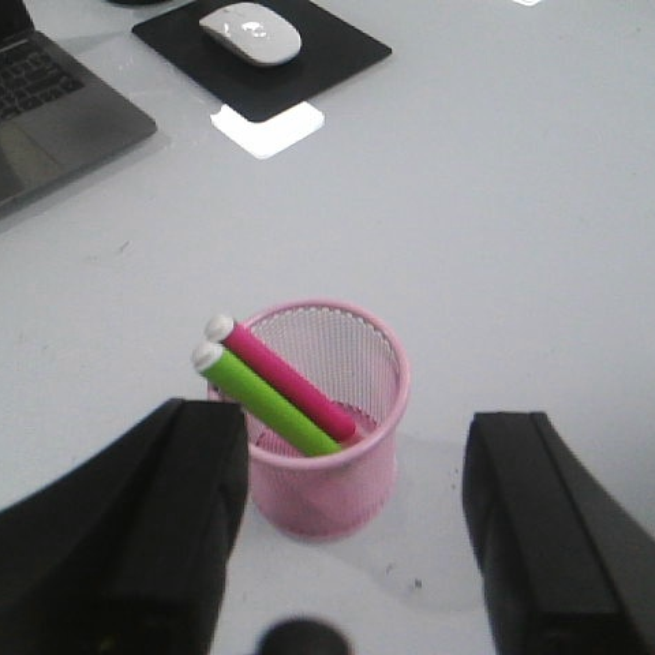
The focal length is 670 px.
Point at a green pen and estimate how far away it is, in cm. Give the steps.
Pixel: (216, 362)
Opposite edges: (254, 415), (275, 390)
Span in pixels = sqrt((275 - 254)**2 + (415 - 390)**2) = 33 px
Real span ~ 1.4 cm
Distance = focal length * real span / span in pixels = 670 * 1.4 / 33 = 28.4 cm
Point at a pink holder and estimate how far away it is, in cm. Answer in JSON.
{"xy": [325, 497], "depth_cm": 30.5}
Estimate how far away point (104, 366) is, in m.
0.417
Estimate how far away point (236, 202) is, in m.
0.505
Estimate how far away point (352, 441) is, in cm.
33.4
